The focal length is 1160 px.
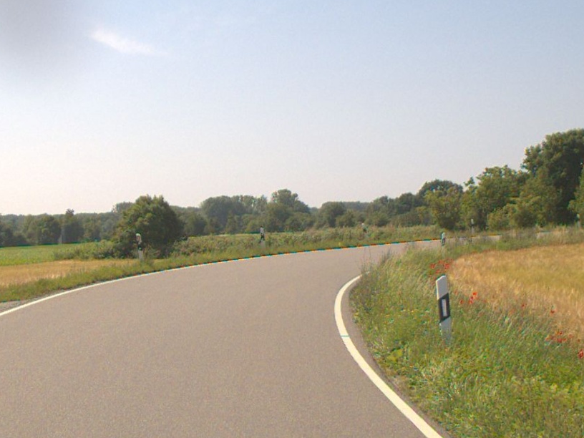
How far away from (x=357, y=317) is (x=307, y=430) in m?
10.0

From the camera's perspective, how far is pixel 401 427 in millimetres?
9295

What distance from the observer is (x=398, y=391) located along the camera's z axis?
11347 mm

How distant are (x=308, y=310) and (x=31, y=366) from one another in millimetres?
8961

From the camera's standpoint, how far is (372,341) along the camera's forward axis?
15549mm

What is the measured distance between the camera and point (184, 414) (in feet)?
31.7

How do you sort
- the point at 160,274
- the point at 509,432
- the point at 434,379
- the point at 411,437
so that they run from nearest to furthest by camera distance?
the point at 509,432, the point at 411,437, the point at 434,379, the point at 160,274

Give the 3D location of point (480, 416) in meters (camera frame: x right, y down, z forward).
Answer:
(1.41, 1.42, 8.75)

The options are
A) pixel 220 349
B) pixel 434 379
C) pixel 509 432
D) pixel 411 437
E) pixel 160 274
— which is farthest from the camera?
pixel 160 274

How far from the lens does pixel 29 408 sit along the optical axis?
9803mm

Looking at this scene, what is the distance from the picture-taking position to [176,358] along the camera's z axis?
13.7 metres

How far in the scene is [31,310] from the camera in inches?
792

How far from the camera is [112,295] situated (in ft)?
79.3

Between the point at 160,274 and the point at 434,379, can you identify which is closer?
the point at 434,379

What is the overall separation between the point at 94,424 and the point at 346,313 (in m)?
11.7

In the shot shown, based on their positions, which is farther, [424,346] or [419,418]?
[424,346]

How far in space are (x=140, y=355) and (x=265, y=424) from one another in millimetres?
4947

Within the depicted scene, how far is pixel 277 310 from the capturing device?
2093 cm

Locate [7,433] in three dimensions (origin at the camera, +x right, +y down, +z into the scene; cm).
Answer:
(-212, 152, 853)

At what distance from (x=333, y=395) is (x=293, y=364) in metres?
2.12

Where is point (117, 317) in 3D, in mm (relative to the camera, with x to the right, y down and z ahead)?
(-2876, 1547, 18887)

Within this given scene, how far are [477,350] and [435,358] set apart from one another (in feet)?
1.38

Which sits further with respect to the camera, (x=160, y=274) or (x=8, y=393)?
(x=160, y=274)
